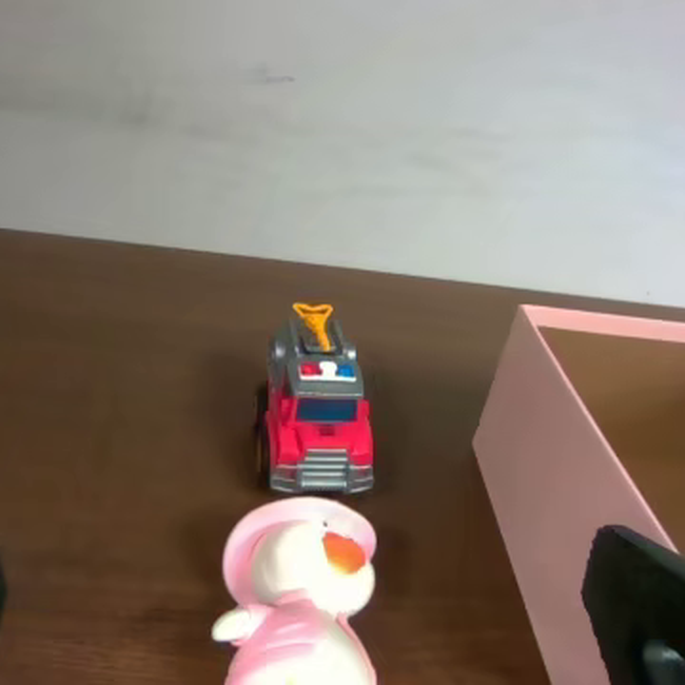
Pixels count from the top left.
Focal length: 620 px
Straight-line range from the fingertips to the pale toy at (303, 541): 16.3 centimeters.
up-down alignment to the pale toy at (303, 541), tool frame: Down by 11.1 centimeters.
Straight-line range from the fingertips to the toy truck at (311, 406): 21.8 centimeters.
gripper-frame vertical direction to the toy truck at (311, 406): Down.
